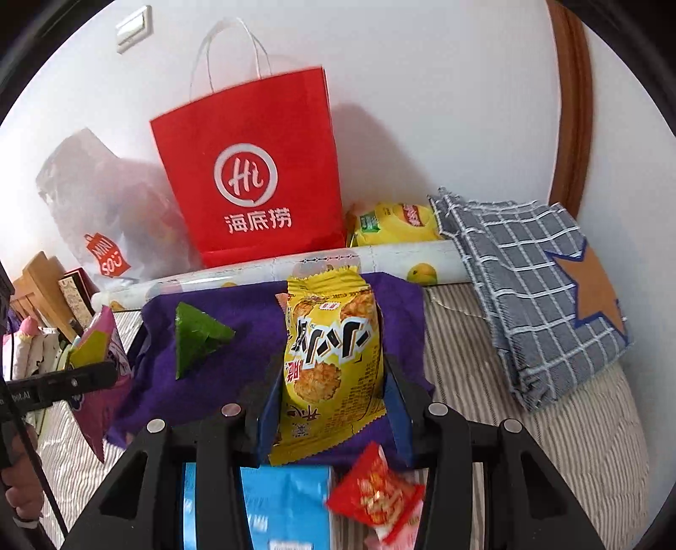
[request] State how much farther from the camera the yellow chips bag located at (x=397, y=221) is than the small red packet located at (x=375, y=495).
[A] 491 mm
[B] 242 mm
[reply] [B]
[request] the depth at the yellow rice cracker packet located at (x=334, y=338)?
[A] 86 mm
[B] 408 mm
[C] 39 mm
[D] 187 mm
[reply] [A]
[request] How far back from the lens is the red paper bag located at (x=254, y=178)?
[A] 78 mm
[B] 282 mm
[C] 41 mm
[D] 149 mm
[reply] [B]
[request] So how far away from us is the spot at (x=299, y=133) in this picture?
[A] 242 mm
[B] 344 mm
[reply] [A]
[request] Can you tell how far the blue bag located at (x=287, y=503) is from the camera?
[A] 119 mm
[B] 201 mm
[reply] [A]
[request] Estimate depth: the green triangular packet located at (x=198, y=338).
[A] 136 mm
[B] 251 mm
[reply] [B]
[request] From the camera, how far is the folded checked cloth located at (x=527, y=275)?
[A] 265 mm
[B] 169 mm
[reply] [A]
